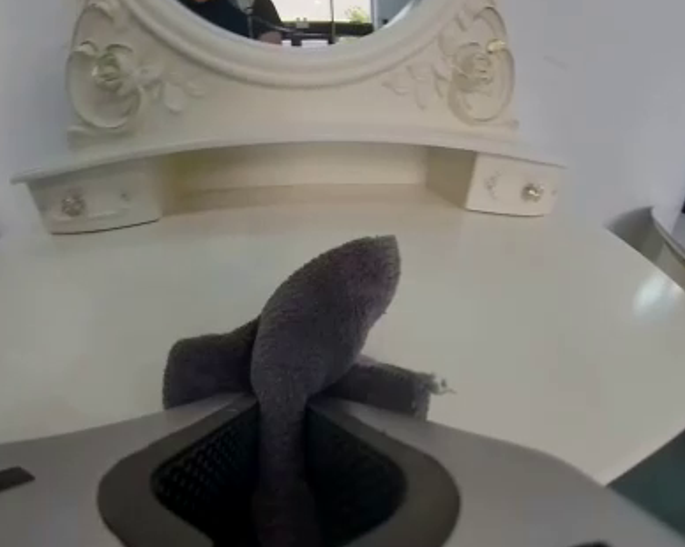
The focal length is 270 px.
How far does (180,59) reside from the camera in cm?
23.9

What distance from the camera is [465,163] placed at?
32.5cm

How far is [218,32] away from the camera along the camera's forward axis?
9.13 inches

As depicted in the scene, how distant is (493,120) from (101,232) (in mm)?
583

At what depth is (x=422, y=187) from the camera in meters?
0.406

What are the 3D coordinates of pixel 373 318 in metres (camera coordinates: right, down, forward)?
(0.013, 0.018, 0.111)

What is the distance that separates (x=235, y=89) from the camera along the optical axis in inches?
11.19

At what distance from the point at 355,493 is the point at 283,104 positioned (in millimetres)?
389

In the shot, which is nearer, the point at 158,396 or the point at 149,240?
the point at 158,396

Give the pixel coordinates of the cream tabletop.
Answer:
[558, 330]

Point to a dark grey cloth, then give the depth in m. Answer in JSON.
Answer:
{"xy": [318, 313], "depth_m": 0.102}

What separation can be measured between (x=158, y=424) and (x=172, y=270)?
0.540 ft

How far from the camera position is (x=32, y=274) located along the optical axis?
15.7 centimetres

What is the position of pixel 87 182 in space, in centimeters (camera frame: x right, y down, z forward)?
(-26.5, -10.0, 19.4)

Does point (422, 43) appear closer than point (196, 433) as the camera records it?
No

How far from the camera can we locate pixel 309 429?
9.4 centimetres

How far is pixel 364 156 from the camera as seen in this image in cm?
37.8

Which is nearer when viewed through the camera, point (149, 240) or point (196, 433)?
point (196, 433)

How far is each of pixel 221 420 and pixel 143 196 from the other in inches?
10.77
